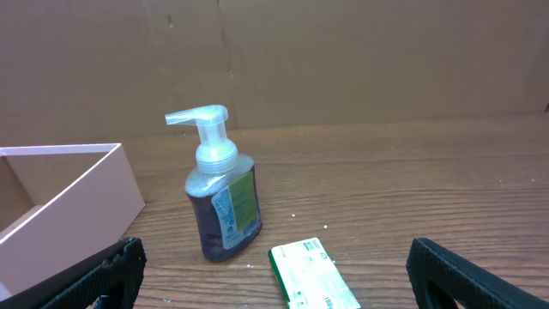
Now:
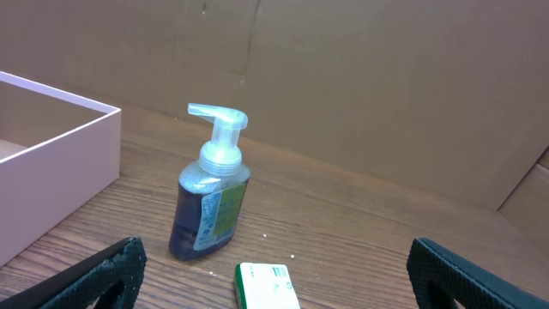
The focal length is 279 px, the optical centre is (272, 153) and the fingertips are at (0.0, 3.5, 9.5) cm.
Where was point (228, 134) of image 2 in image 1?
[214, 131]
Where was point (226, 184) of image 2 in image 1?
[230, 179]
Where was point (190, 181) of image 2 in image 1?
[195, 187]
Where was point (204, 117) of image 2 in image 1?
[185, 122]
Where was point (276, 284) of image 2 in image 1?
[310, 258]
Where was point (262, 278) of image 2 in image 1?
[294, 256]
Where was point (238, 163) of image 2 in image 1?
[235, 154]
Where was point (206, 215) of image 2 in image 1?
[222, 213]
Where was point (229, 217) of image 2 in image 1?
[248, 209]
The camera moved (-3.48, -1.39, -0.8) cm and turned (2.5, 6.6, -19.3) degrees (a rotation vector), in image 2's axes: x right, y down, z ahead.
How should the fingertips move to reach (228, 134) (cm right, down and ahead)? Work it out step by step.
Match in image 1: (214, 131)
Lens distortion: small
With the camera's turn undone = (214, 131) rotated by (-2.5, -6.6, 19.3) degrees = (189, 119)
Parallax in x = 189 − 228 = -39 px
Pixels from centre = 189 − 272 = -83 px
Depth = (focal length × move right − pixels from centre × move ahead) / parallax = (279 × (-3.48) − (-83) × (-0.8)) / (-39) = (-970.92 − 66.4) / (-39) = -1037.32 / (-39) = 26.6 cm
Right of the camera = (x − centre x) × depth / focal length = (228 − 272) × 26.6 / 279 = -4.2 cm
Down from the camera = (y − centre y) × depth / focal length = (134 − 153) × 26.6 / 279 = -1.8 cm
Offset = (right, down, depth) − fingertips = (-4.2, -1.8, 26.6) − (0.0, 3.5, 9.5) = (-4.2, -5.3, 17.1) cm
Would the fingertips close on that exact spot? no
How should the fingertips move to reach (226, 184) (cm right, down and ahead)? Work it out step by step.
Match in image 1: (230, 179)
Lens distortion: small
With the camera's turn undone = (230, 179) rotated by (-2.5, -6.6, 19.3) degrees = (188, 171)
Parallax in x = 188 − 226 = -38 px
Pixels from centre = 188 − 272 = -84 px
Depth = (focal length × move right − pixels from centre × move ahead) / parallax = (279 × (-3.48) − (-84) × (-0.8)) / (-38) = (-970.92 − 67.2) / (-38) = -1038.12 / (-38) = 27.3 cm
Right of the camera = (x − centre x) × depth / focal length = (226 − 272) × 27.3 / 279 = -4.5 cm
Down from the camera = (y − centre y) × depth / focal length = (184 − 153) × 27.3 / 279 = 3.0 cm
Offset = (right, down, depth) − fingertips = (-4.5, 3.0, 27.3) − (0.0, 3.5, 9.5) = (-4.5, -0.5, 17.8) cm
Would the fingertips close on that exact spot? no
